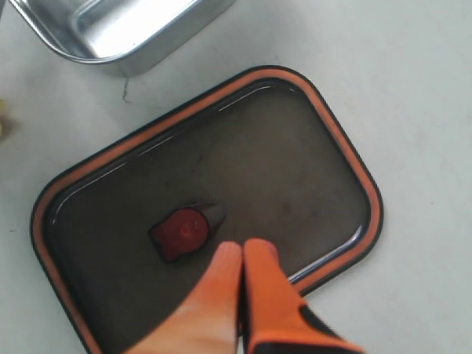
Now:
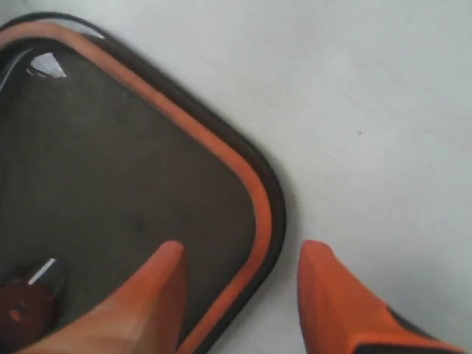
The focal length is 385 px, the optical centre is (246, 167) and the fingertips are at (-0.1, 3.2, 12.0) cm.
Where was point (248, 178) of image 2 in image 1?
[374, 200]
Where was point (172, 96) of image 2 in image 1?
[348, 141]
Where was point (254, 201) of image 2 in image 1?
[373, 213]
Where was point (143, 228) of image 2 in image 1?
[288, 209]
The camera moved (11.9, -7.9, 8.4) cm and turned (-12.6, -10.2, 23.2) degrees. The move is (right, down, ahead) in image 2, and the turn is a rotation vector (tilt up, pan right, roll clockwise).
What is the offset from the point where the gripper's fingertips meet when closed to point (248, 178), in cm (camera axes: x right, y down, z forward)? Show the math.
Same point in image 1: (374, 200)
Lens distortion: small
Corrected for the turn = (374, 200) rotated by (12.6, 10.2, -23.2) degrees = (443, 43)
Shift in x = 443 - 248 = 195 px
Pixels from centre = 443 - 246 = 197 px
Depth = (focal length * move right - pixels from centre * move ahead) / shift = (385 * 11.9 - 197 * 8.4) / 195 = (4581.5 - 1654.8) / 195 = 2926.7 / 195 = 15.0 cm
Right of the camera = (x - centre x) * depth / focal length = (248 - 246) * 15.0 / 385 = 0.1 cm
Down from the camera = (y - centre y) * depth / focal length = (178 - 167) * 15.0 / 385 = 0.4 cm
Offset = (right, down, depth) - fingertips = (0.1, 0.4, 15.0) - (-0.1, 3.2, 12.0) = (0.2, -2.8, 3.0) cm
If I closed now, would that point be between the fingertips? no
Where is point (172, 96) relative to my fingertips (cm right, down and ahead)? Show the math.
Same point in image 1: (348, 141)
Lens distortion: small
Corrected for the turn = (348, 141) rotated by (12.6, 10.2, -23.2) degrees = (392, -8)
Shift in x = 392 - 172 = 220 px
Pixels from centre = 392 - 246 = 146 px
Depth = (focal length * move right - pixels from centre * move ahead) / shift = (385 * 11.9 - 146 * 8.4) / 220 = (4581.5 - 1226.4) / 220 = 3355.1 / 220 = 15.3 cm
Right of the camera = (x - centre x) * depth / focal length = (172 - 246) * 15.3 / 385 = -2.9 cm
Down from the camera = (y - centre y) * depth / focal length = (96 - 167) * 15.3 / 385 = -2.8 cm
Offset = (right, down, depth) - fingertips = (-2.9, -2.8, 15.3) - (-0.1, 3.2, 12.0) = (-2.8, -6.0, 3.3) cm
If I closed now, would that point be between the fingertips? no
